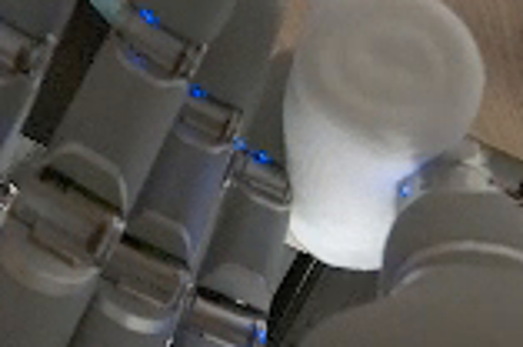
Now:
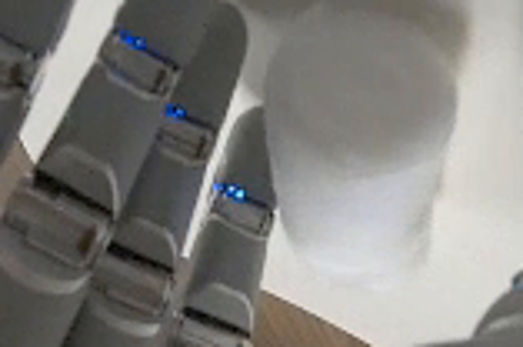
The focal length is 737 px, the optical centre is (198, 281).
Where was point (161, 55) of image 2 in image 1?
moved
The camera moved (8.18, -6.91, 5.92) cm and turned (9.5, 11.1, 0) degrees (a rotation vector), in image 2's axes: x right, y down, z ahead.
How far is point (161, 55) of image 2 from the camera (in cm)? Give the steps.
Same point in image 1: it moved, so can't triangulate
Estimated depth ≈ 11.4 cm
